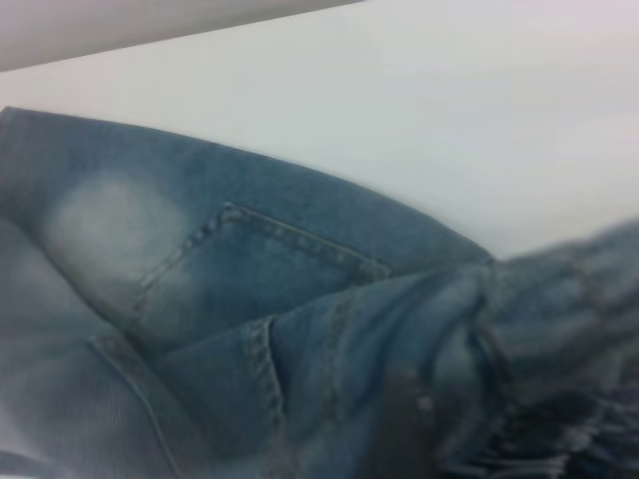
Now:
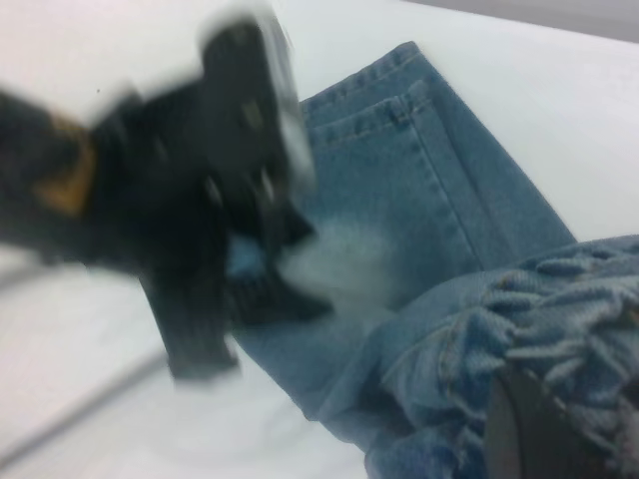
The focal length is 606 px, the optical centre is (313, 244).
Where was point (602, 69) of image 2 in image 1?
[319, 41]
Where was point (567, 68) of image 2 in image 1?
[287, 53]
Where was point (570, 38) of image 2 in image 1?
[285, 21]
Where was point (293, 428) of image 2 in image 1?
out of view
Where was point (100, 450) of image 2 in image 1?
out of view
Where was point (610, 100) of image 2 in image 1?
[333, 70]
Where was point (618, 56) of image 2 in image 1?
[332, 21]
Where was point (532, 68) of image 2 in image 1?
[255, 65]
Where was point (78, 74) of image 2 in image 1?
out of view
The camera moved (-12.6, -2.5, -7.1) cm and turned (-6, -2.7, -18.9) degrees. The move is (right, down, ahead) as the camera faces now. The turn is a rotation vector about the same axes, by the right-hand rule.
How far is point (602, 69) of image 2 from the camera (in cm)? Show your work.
Same point in image 1: (319, 41)
Lens distortion: small
Without the rotation = (319, 41) rotated by (6, 2.7, 18.9) degrees = (427, -14)
Parallax in x = 427 - 602 = -175 px
Pixels from centre = 427 - 313 = 114 px
Depth = (focal length * move right - pixels from centre * move ahead) / parallax = (606 * (-12.6) - 114 * (-7.1)) / (-175) = (-7635.6 - (-809.4)) / (-175) = -6826.2 / (-175) = 39.0 cm
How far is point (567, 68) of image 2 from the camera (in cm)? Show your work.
Same point in image 1: (287, 53)
Lens distortion: small
Without the rotation = (287, 53) rotated by (6, 2.7, 18.9) degrees = (391, -12)
Parallax in x = 391 - 567 = -176 px
Pixels from centre = 391 - 313 = 78 px
Depth = (focal length * move right - pixels from centre * move ahead) / parallax = (606 * (-12.6) - 78 * (-7.1)) / (-176) = (-7635.6 - (-553.8)) / (-176) = -7081.8 / (-176) = 40.2 cm
